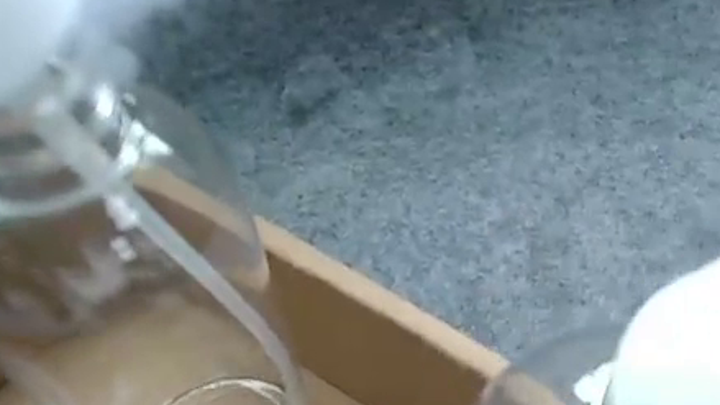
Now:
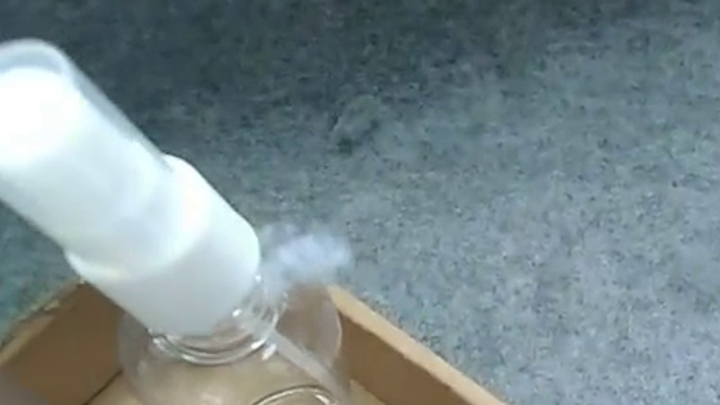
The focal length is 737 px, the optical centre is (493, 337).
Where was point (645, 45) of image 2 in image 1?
[632, 2]
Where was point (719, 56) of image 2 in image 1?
[714, 9]
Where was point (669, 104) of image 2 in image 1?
[666, 57]
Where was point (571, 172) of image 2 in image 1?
[561, 131]
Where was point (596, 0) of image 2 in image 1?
out of view
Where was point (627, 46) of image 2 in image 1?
[612, 4]
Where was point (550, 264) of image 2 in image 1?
[544, 228]
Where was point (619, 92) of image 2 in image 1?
[607, 49]
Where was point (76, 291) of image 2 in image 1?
out of view
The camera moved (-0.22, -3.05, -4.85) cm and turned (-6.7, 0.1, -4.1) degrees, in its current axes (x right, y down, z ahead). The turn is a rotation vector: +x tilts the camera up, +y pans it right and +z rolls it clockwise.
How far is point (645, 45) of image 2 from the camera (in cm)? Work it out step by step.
Same point in image 1: (632, 2)
Lens distortion: small
With the camera's turn undone = (632, 2) rotated by (6.7, -0.1, 4.1) degrees = (668, -96)
Disparity in y = -96 − 45 = -141 px
Pixels from centre = -96 − 337 = -433 px
Depth = (focal length × move down − pixels from centre × move ahead) / disparity = (737 × (-3.05) − (-433) × (-4.85)) / (-141) = (-2247.85 − 2100.05) / (-141) = -4347.9 / (-141) = 30.8 cm
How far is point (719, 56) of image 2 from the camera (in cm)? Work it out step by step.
Same point in image 1: (714, 9)
Lens distortion: small
With the camera's turn undone = (714, 9) rotated by (6.7, -0.1, 4.1) degrees = (753, -82)
Disparity in y = -82 − 56 = -138 px
Pixels from centre = -82 − 337 = -419 px
Depth = (focal length × move down − pixels from centre × move ahead) / disparity = (737 × (-3.05) − (-419) × (-4.85)) / (-138) = (-2247.85 − 2032.15) / (-138) = -4280 / (-138) = 31.0 cm
